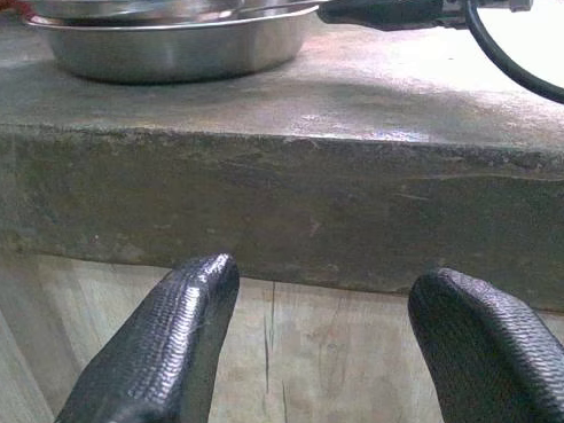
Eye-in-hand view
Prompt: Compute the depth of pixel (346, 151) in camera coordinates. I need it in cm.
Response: 18.3 cm

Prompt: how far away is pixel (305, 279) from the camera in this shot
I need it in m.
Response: 0.220 m

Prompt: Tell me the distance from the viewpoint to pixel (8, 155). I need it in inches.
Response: 8.7 in

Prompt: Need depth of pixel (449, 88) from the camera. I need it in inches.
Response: 9.1 in

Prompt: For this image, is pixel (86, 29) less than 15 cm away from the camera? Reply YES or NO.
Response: NO

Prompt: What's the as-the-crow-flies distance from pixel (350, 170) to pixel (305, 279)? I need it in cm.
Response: 6.1 cm

